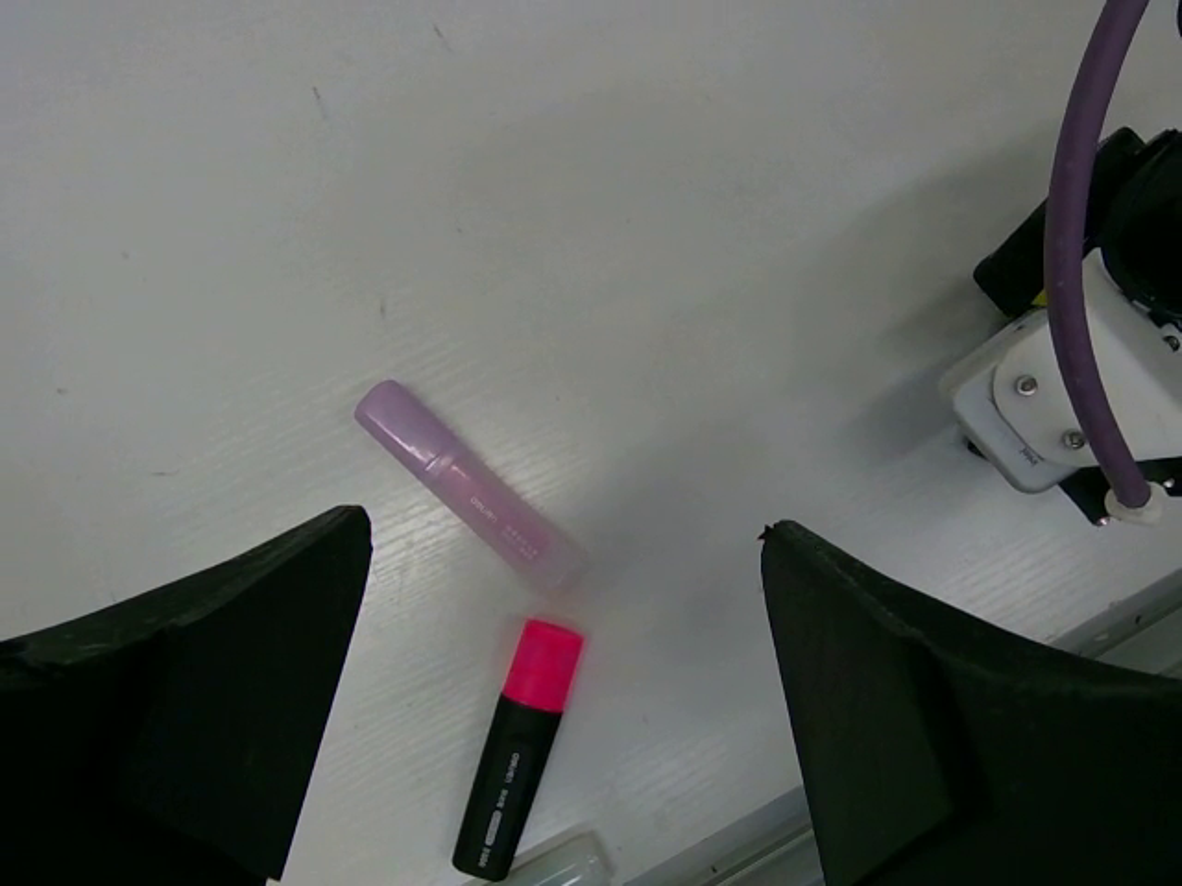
> If I'm looking through this camera, how far away is the purple pen at column 392, row 414? A rough figure will do.
30 cm
> How much length does the purple pen at column 392, row 414 have? A rough figure will do.
12 cm
> Could a parallel gripper set to 1 cm close around the purple pen at column 392, row 414? (yes/no)
no
